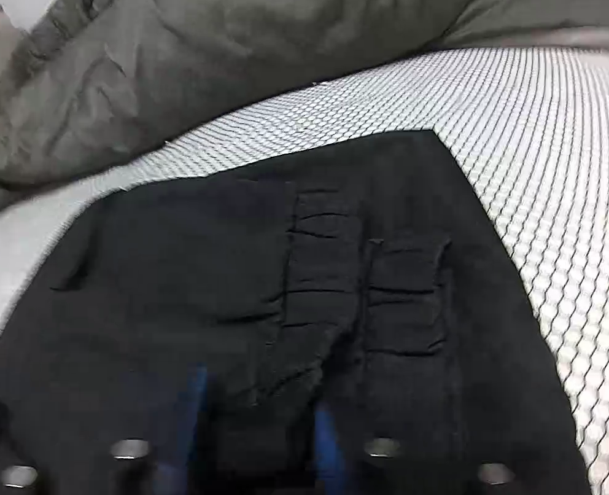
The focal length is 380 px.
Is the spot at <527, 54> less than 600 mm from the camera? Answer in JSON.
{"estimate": true}

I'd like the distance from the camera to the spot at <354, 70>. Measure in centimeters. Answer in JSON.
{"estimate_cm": 46}

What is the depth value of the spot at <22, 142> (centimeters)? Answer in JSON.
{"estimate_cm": 52}

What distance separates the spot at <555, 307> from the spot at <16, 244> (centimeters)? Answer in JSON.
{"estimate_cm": 59}

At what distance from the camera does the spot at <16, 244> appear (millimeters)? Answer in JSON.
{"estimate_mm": 422}

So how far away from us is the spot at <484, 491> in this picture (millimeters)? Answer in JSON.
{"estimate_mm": 64}

